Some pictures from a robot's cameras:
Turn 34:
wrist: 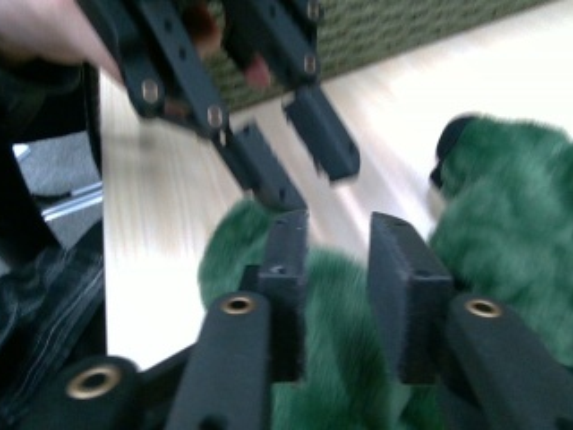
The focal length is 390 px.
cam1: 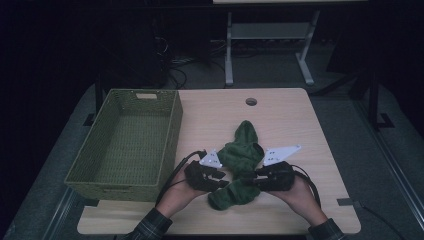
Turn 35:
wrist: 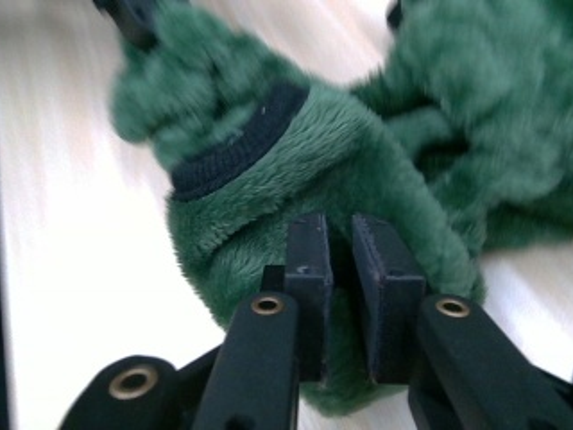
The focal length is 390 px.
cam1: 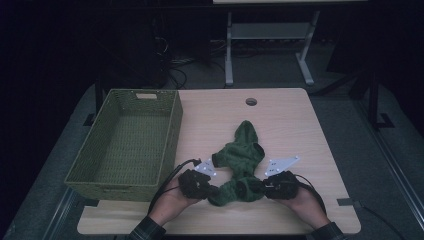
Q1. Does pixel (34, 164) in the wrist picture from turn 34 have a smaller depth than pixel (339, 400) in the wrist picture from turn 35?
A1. no

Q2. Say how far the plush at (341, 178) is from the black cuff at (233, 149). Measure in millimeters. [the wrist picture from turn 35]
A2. about 27 mm

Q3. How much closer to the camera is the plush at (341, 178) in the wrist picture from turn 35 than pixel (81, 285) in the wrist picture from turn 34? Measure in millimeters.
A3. 192 mm

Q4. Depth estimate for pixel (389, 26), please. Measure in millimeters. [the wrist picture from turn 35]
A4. about 190 mm

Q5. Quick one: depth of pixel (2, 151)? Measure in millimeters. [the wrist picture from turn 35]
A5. about 192 mm

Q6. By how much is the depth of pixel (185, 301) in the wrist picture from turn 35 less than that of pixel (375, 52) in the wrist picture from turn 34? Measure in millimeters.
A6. 171 mm

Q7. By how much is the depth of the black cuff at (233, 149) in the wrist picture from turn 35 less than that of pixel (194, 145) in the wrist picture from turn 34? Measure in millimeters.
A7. 203 mm

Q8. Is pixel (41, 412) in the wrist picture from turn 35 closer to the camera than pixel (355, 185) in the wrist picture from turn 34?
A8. yes

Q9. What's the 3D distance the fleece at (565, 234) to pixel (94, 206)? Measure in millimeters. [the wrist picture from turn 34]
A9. about 1071 mm

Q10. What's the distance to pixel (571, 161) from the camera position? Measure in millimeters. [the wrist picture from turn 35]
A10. about 106 mm

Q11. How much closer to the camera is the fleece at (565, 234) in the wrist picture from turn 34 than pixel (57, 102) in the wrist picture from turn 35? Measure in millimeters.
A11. 58 mm

